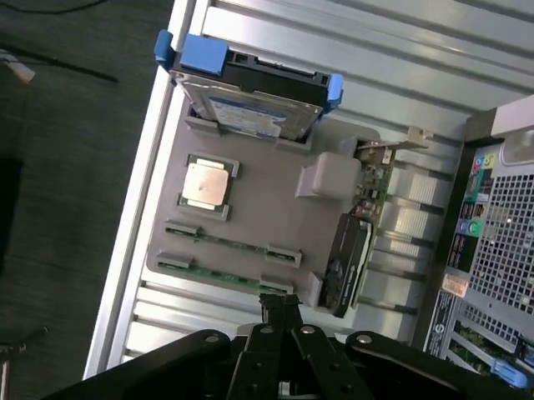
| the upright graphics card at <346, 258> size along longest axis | 8.9cm. |
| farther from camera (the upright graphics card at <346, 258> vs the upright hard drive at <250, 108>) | The upright graphics card. |
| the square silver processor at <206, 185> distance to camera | 34.1cm. |
